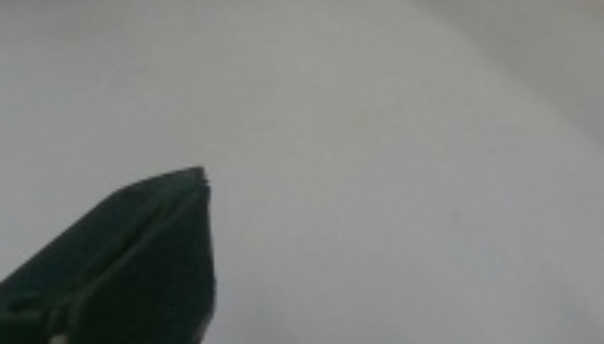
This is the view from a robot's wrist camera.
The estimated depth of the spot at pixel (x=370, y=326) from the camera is 17 cm.
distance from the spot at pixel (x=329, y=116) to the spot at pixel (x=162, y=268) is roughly 16 cm
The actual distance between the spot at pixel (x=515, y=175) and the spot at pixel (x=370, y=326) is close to 8 cm.
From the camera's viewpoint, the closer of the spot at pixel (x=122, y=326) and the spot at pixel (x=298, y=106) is the spot at pixel (x=122, y=326).
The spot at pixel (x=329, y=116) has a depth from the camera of 23 cm.
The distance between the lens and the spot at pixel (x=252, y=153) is 22 cm.
